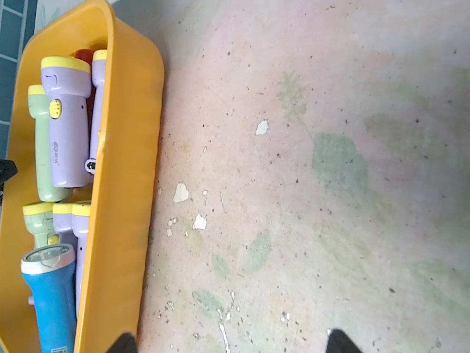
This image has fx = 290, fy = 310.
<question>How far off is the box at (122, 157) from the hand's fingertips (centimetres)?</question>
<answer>The box at (122, 157) is 19.1 cm away.</answer>
